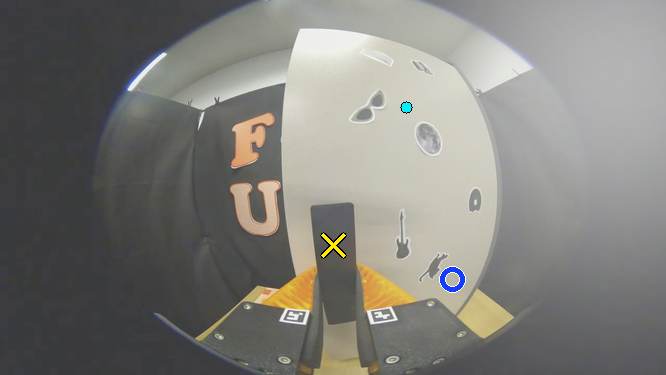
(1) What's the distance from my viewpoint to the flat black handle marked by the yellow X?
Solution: 12.8 centimetres.
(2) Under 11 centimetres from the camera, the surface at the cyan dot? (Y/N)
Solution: N
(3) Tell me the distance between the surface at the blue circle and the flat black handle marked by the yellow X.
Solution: 21.5 centimetres
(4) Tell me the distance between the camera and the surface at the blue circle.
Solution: The depth is 18.5 centimetres.
